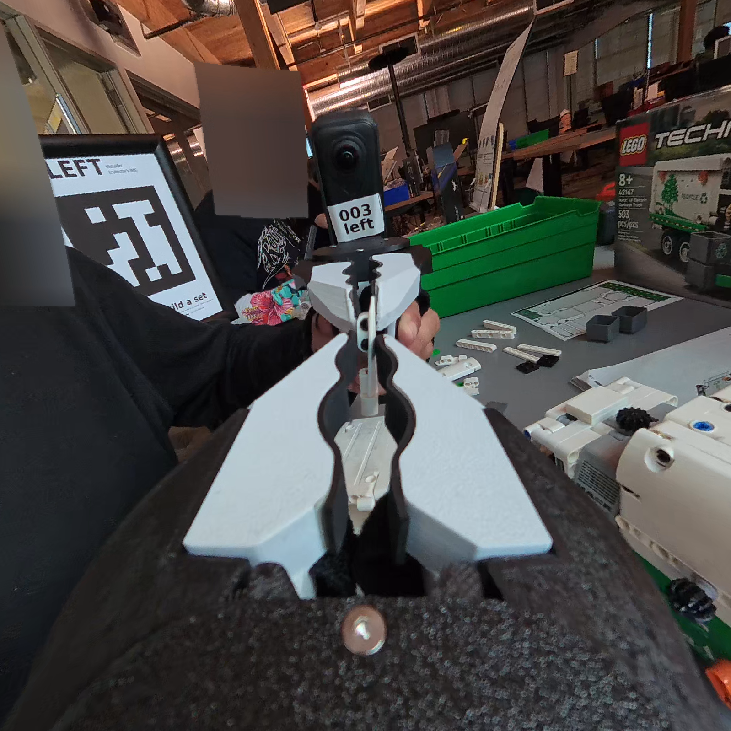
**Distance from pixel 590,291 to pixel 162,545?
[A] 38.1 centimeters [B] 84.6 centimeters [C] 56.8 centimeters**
C

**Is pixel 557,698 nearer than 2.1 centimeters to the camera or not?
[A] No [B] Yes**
A

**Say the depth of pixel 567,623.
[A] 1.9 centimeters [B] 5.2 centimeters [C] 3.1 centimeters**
B

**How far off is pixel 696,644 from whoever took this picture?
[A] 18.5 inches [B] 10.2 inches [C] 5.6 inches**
C

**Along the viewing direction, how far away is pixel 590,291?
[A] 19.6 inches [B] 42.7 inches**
A

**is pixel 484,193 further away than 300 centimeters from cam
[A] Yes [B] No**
B

